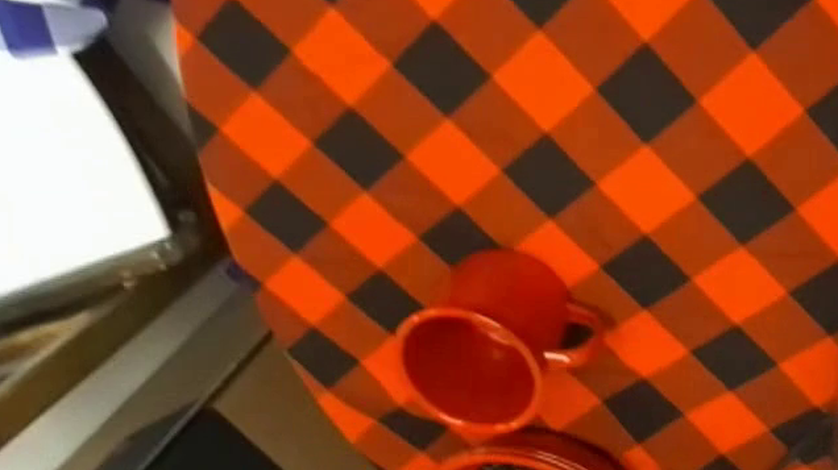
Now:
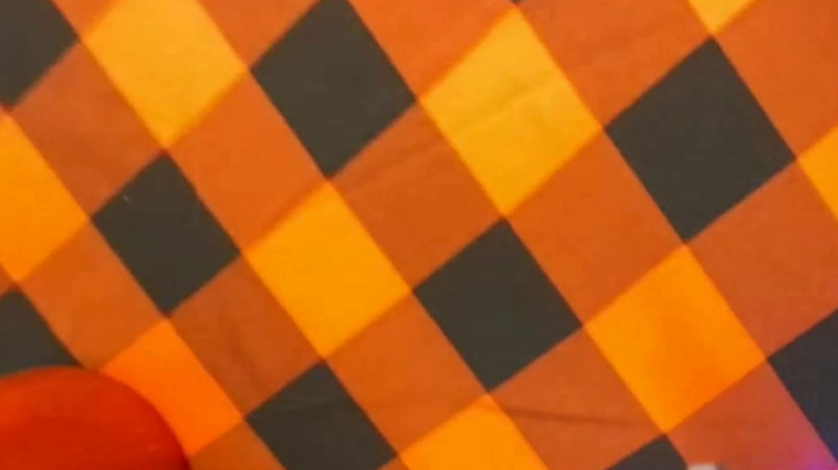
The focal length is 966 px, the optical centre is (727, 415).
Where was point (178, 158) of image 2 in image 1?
[554, 137]
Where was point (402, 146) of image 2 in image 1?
[688, 124]
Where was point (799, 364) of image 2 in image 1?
out of view
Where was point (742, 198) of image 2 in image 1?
out of view
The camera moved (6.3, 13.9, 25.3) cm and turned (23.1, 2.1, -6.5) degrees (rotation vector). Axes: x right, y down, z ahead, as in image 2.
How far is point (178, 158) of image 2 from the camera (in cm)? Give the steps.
Match in image 1: (554, 137)
Lens distortion: small
Without the rotation = (554, 137) rotated by (-23.1, -2.1, 6.5) degrees = (533, 514)
Parallax in y = 514 − 158 = 356 px
Pixels from centre = 514 − 415 = 99 px
Depth = (focal length × move down − pixels from centre × move ahead) / parallax = (966 × 13.9 − 99 × 25.3) / 356 = (13427.4 − 2504.7) / 356 = 10922.7 / 356 = 30.7 cm
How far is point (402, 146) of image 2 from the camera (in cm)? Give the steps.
Match in image 1: (688, 124)
Lens distortion: small
Without the rotation = (688, 124) rotated by (-23.1, -2.1, 6.5) degrees = (664, 517)
Parallax in y = 517 − 146 = 371 px
Pixels from centre = 517 − 415 = 102 px
Depth = (focal length × move down − pixels from centre × move ahead) / parallax = (966 × 13.9 − 102 × 25.3) / 371 = (13427.4 − 2580.6) / 371 = 10846.8 / 371 = 29.2 cm
